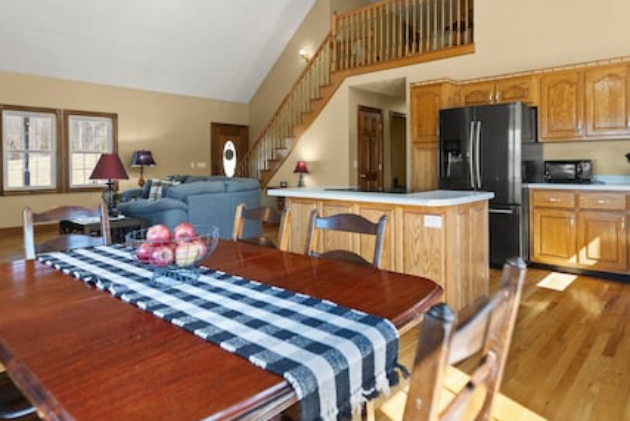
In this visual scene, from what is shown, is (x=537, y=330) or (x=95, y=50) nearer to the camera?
(x=537, y=330)

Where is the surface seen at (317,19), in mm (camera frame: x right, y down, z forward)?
(58, -3922, 8302)

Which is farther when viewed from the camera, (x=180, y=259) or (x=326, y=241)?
(x=326, y=241)

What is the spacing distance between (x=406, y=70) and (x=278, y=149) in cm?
308

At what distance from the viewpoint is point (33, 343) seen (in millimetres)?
949

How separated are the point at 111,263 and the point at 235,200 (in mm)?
4300

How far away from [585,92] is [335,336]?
4.61 metres

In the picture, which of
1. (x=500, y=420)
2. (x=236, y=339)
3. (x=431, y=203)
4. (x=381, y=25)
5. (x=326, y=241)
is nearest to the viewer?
(x=236, y=339)

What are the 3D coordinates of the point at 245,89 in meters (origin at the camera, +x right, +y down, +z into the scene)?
(-1.59, -2.80, 9.44)

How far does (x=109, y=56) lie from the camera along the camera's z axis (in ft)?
23.2

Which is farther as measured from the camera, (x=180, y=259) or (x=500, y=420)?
(x=500, y=420)

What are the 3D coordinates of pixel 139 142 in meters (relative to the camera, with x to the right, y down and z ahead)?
(-3.41, -1.34, 8.10)

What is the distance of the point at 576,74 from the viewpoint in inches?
170

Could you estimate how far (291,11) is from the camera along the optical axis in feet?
26.8

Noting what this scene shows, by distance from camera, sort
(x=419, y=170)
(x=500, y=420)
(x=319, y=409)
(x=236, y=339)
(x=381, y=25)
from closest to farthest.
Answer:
(x=319, y=409)
(x=236, y=339)
(x=500, y=420)
(x=419, y=170)
(x=381, y=25)

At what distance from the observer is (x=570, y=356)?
102 inches

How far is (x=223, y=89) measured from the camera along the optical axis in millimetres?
9082

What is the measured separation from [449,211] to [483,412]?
2106 millimetres

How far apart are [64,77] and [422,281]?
774 cm

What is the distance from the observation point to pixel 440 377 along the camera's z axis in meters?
0.56

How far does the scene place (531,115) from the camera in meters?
4.55

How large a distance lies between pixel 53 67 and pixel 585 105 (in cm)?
767

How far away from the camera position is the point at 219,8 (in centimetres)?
727
